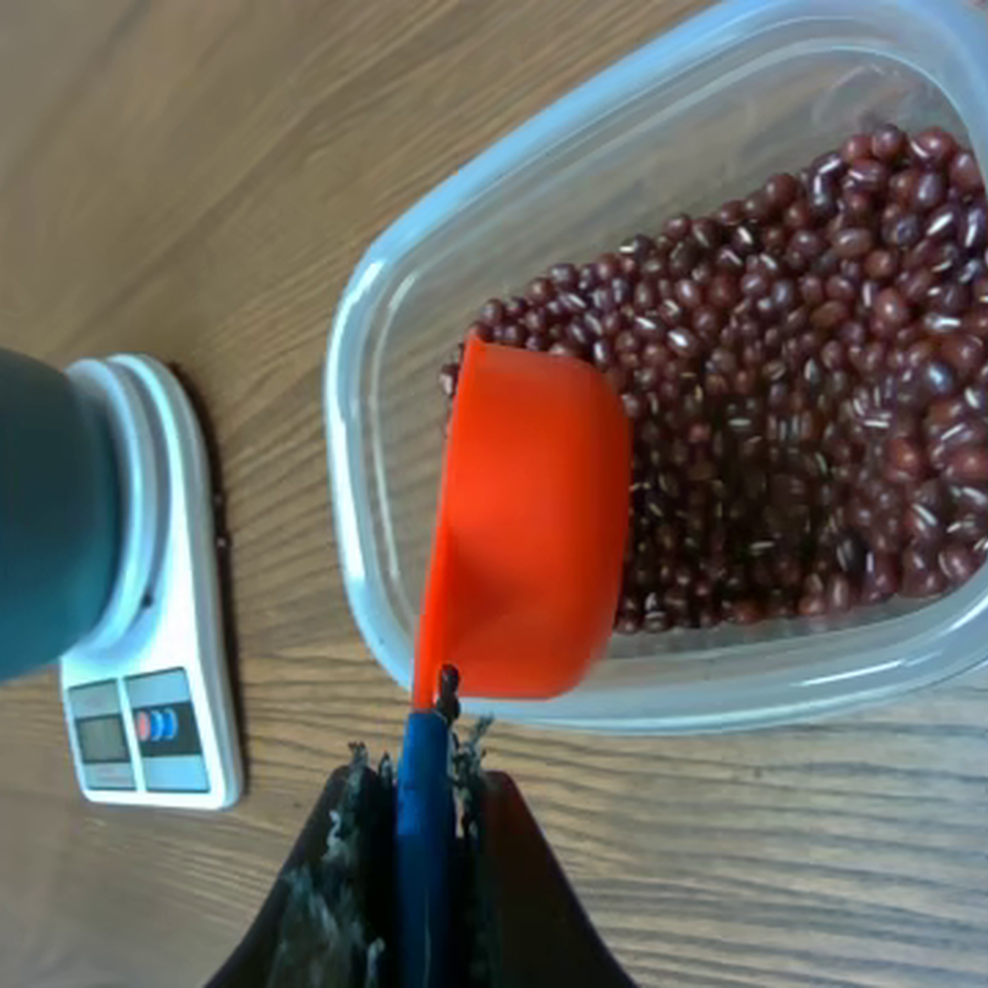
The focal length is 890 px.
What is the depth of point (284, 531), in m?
0.37
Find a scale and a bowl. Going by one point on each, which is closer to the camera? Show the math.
Scale: pixel (144, 671), depth: about 41.6 cm
Bowl: pixel (772, 78), depth: about 15.4 cm
Depths: 15.4 < 41.6
Closer: bowl
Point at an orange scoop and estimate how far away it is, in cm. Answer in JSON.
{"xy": [533, 484], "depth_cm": 14.1}
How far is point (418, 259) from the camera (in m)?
0.21
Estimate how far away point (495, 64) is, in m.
0.29
